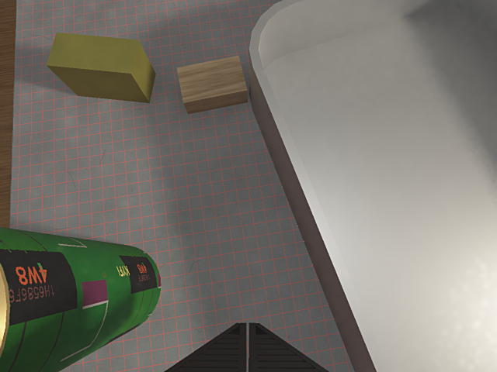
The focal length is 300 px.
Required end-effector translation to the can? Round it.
0.06 metres left, 0.03 metres up, 0.02 metres back
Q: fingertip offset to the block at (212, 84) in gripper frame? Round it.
0.03 metres left, 0.13 metres up, 0.10 metres forward
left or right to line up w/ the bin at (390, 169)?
right
